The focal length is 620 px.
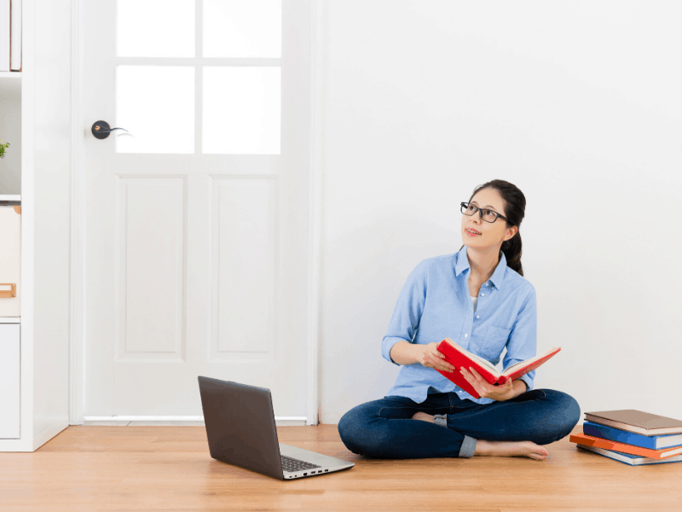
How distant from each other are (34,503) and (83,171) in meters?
1.24

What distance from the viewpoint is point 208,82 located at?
2.32 m

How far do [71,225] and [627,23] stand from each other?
2.16 m

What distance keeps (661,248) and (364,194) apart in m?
1.13

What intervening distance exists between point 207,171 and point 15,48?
717 millimetres

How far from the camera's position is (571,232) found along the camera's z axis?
90.9 inches

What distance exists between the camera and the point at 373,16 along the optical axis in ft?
7.43

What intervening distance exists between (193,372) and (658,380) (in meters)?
1.72

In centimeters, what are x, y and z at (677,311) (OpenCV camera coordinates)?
(126, 21, 232)

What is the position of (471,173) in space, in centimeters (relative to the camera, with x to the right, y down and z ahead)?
(48, -30, 229)

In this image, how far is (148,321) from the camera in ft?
7.55

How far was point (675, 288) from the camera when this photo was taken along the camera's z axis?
2321mm

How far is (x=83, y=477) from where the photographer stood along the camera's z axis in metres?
1.65

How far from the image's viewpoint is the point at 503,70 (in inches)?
89.9

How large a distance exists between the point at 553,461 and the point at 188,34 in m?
1.92

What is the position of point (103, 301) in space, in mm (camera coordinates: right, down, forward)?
(-872, 168, 2291)

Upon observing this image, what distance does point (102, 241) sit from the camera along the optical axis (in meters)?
2.29

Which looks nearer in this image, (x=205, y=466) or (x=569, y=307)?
(x=205, y=466)

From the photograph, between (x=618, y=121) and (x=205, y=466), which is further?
(x=618, y=121)

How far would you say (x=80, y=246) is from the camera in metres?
2.27

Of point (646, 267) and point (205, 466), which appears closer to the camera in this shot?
point (205, 466)
